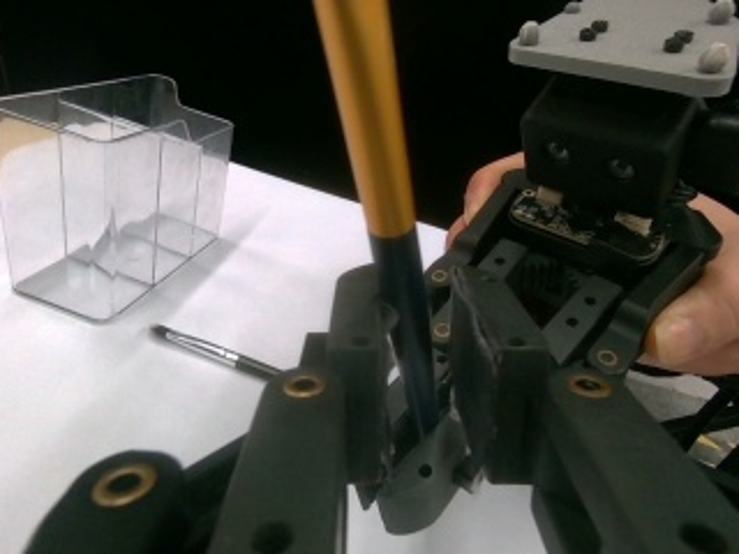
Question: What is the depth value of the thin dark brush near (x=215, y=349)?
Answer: roughly 264 mm

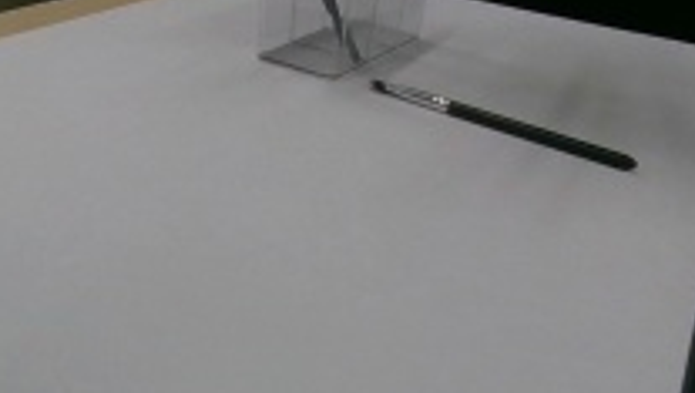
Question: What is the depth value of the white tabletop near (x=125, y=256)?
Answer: roughly 265 mm

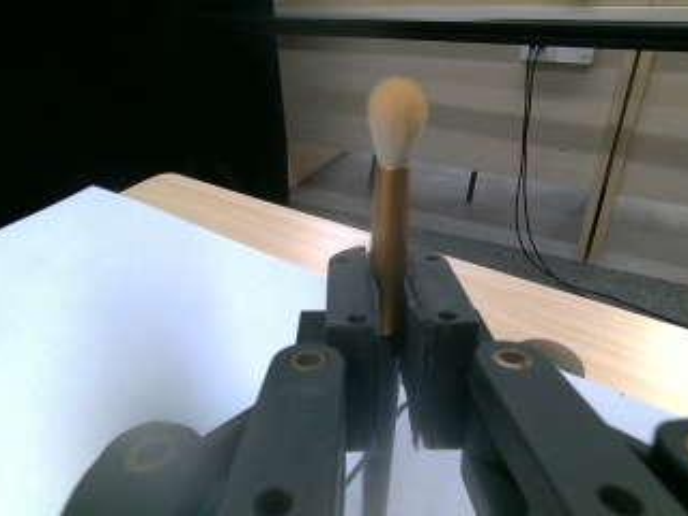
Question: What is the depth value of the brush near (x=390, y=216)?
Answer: roughly 91 mm

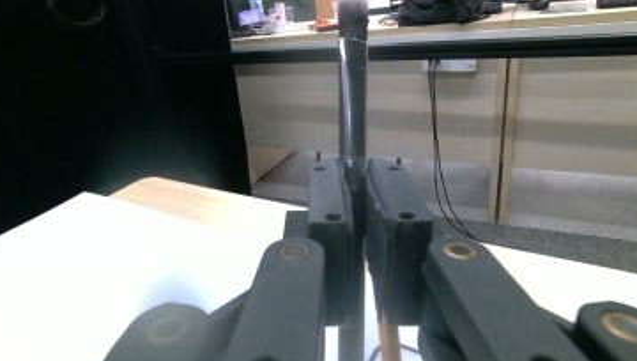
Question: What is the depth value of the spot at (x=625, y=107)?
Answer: roughly 1088 mm

